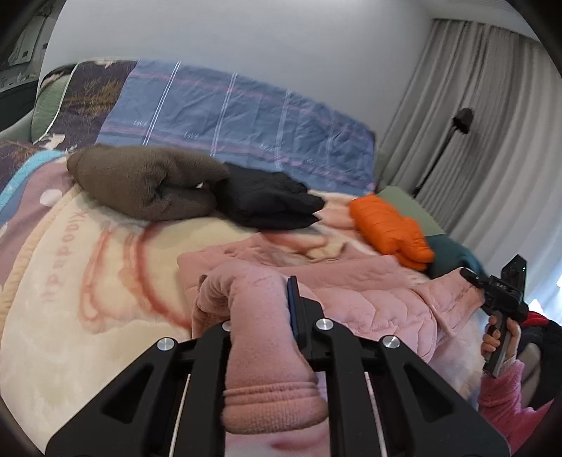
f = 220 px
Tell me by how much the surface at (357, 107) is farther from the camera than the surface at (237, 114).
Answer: ~13.7 in
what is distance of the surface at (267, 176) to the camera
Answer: ~22.4 in
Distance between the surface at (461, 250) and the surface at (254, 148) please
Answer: ~37.0 in
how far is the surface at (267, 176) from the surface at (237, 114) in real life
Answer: ~22.2 in
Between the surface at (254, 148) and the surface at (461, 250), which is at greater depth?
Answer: the surface at (254, 148)
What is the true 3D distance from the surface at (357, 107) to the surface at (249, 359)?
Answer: ~63.1 in
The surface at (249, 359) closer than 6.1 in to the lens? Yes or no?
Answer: yes
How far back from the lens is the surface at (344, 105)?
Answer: ~48.6 in
